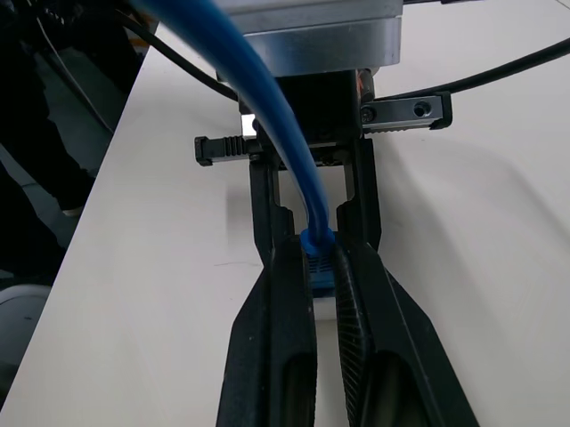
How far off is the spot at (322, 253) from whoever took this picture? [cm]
9.0 cm
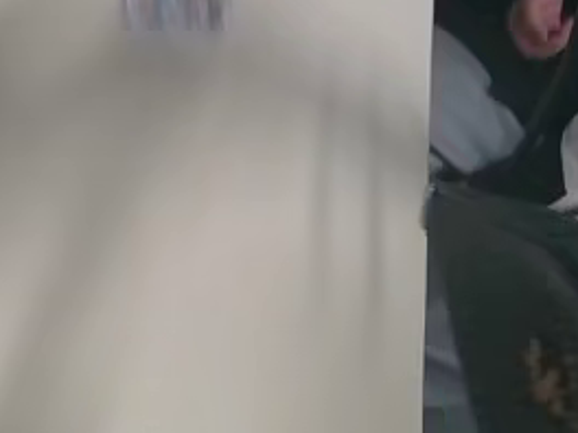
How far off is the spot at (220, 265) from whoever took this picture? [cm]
25.4 cm
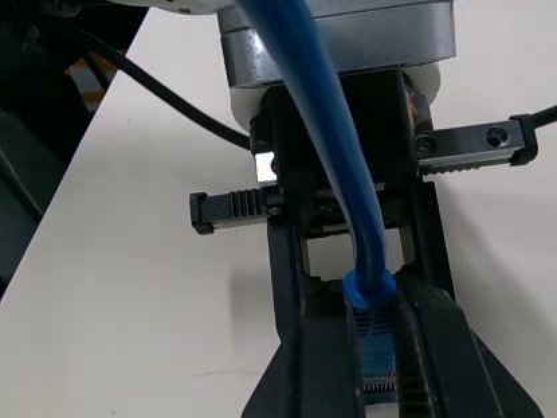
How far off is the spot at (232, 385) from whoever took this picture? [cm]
17.6 cm
